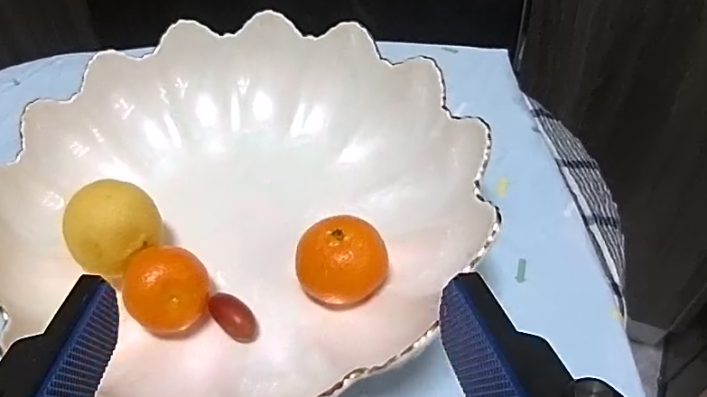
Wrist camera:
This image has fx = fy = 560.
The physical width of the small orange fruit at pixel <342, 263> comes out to 4.6 cm.
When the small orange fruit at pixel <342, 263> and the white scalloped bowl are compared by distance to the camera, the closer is the small orange fruit.
